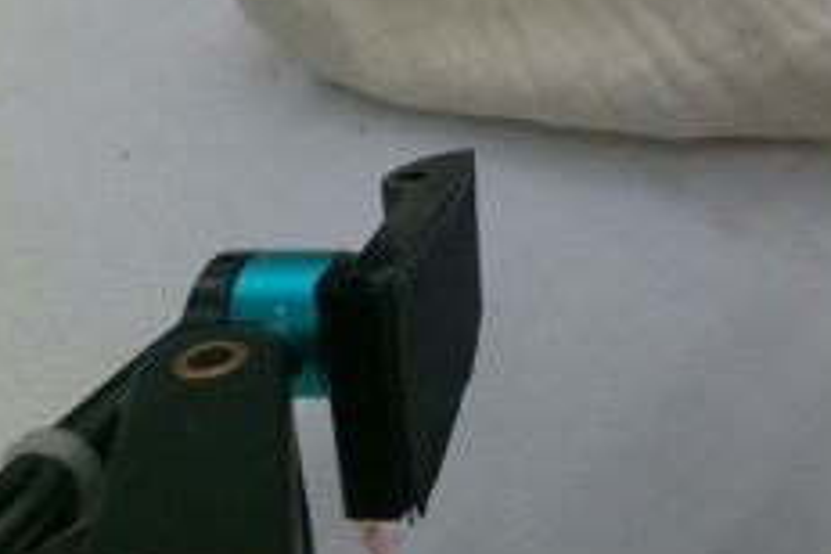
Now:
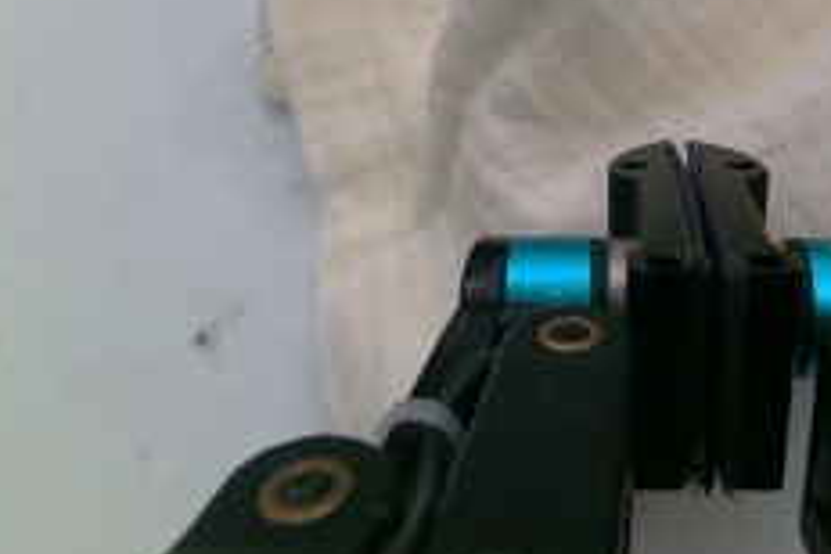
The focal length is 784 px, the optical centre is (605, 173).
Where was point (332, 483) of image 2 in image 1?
on the gripper
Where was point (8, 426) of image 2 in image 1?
[181, 30]
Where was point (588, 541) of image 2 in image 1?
on the gripper
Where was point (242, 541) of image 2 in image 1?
on the gripper
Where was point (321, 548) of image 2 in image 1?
on the gripper
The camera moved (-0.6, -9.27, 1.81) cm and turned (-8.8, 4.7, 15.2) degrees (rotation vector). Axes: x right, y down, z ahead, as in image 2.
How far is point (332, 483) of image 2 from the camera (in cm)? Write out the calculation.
Same point in image 1: it moves with the camera, so can't triangulate
Estimated depth ≈ 5.7 cm
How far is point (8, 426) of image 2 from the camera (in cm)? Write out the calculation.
Same point in image 1: (181, 30)
Lens distortion: small
Without the rotation = (181, 30) rotated by (8.8, -4.7, -15.2) degrees = (38, 29)
Shift in y = 29 - 426 = -397 px
Pixels from centre = 29 - 173 = -144 px
Depth = (focal length × move down - pixels from centre × move ahead) / shift = (784 × (-9.27) - (-144) × 1.81) / (-397) = (-7267.68 - (-260.64)) / (-397) = -7007.04 / (-397) = 17.6 cm
